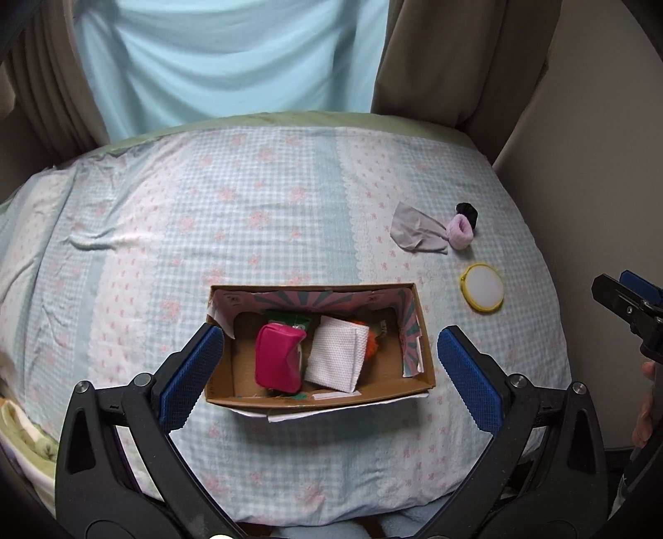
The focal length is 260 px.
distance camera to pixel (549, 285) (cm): 49.5
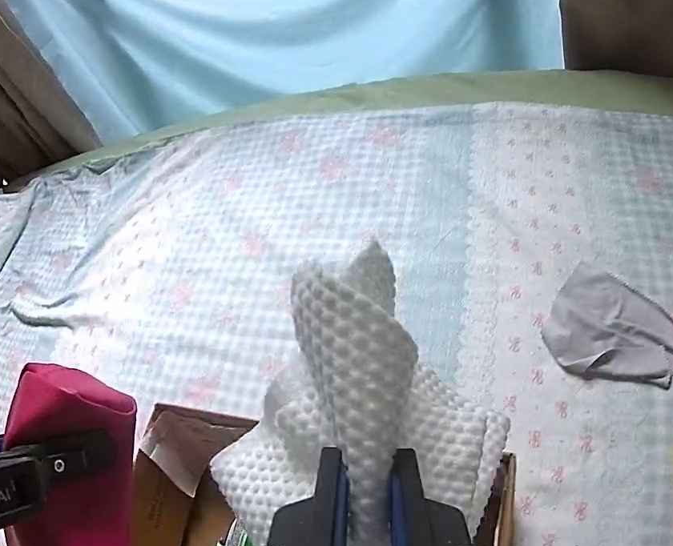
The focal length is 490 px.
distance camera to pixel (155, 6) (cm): 98.9
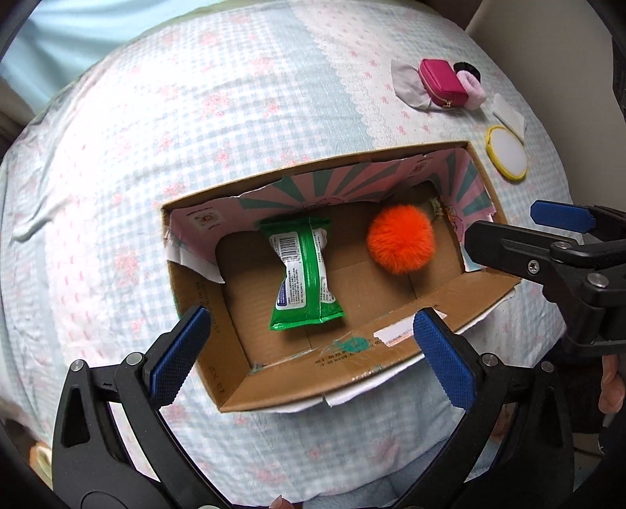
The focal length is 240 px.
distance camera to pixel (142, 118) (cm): 28.6
